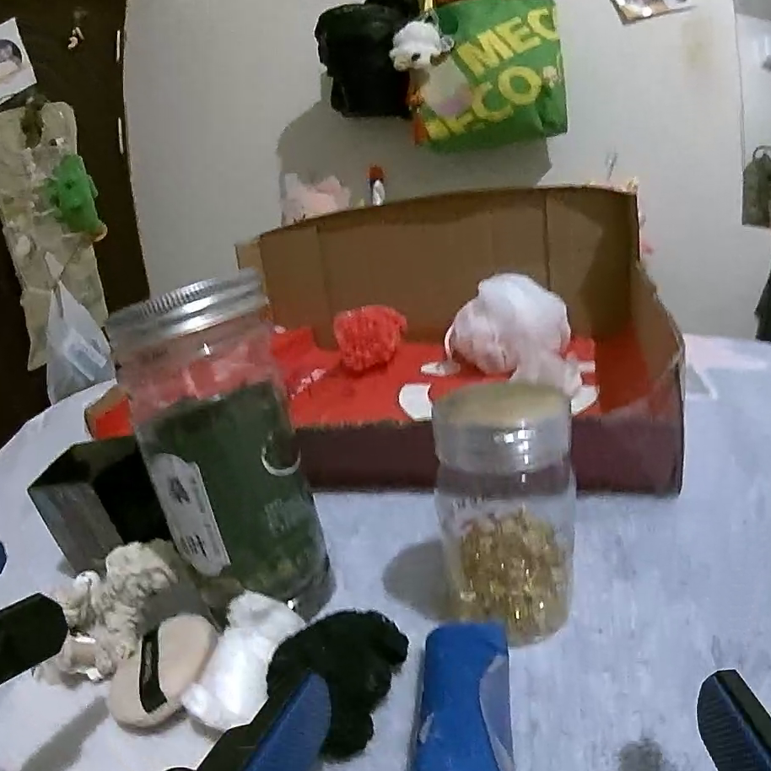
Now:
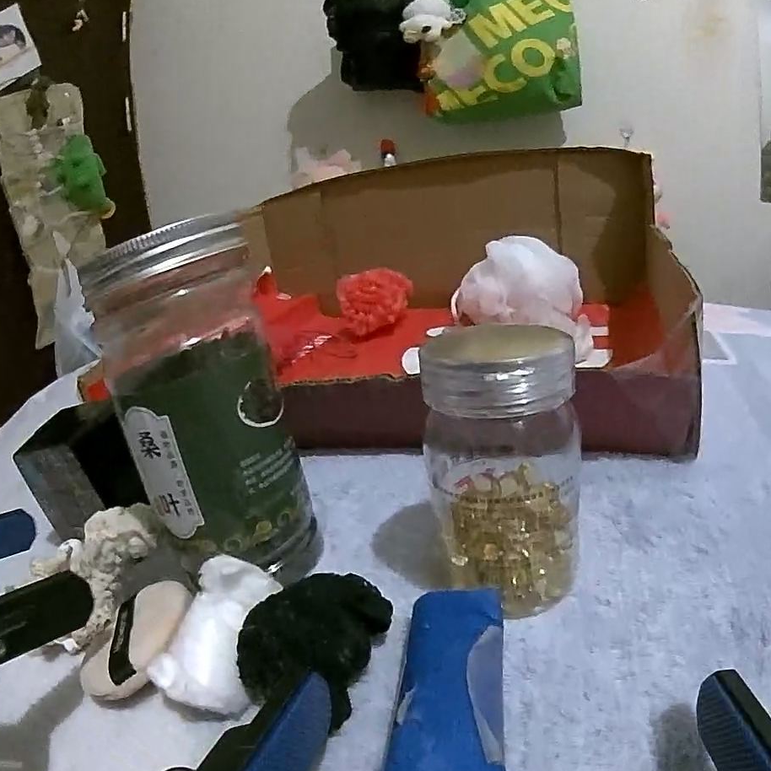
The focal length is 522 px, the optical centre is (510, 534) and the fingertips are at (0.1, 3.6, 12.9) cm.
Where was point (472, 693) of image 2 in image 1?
[485, 715]
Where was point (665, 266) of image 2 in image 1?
[650, 313]
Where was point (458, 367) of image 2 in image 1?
[468, 429]
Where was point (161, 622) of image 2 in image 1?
[189, 654]
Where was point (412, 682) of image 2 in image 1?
[430, 706]
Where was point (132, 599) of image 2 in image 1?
[153, 631]
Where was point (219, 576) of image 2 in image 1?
[249, 613]
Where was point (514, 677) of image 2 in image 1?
[520, 700]
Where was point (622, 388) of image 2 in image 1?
[610, 432]
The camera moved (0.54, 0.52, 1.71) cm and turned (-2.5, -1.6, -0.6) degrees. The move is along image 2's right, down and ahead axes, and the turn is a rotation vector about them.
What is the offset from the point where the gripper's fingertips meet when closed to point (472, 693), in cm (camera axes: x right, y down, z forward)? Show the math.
Match in image 1: (485, 715)
Lens distortion: small
Without the rotation = (485, 715) rotated by (2.5, 1.6, 0.6) degrees = (498, 689)
Parallax in x = 498 - 472 = 26 px
Pixels from centre = 498 - 510 = -12 px
Depth = (focal length · move right - pixels from centre · move ahead) / parallax = (522 · 0.54 - (-12) · 1.71) / 26 = (281.88 - (-20.52)) / 26 = 302.4 / 26 = 11.6 cm
Right of the camera ≈ -0.9 cm
Down from the camera ≈ 3.7 cm
From the fingertips = (right, down, depth) - fingertips = (-0.9, 3.7, 11.6) - (0.1, 3.6, 12.9) = (-1.0, 0.1, -1.3) cm
Between the fingers? yes
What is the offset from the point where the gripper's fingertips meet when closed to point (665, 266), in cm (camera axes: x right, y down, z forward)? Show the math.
Match in image 1: (650, 313)
Lens distortion: too large to triangulate
Estimated depth ≈ 25.8 cm
Right of the camera ≈ 8.7 cm
Down from the camera ≈ -15.2 cm
From the fingertips = (right, down, depth) - fingertips = (8.7, -15.2, 25.8) - (0.1, 3.6, 12.9) = (8.6, -18.8, 12.9) cm
Between the fingers? no
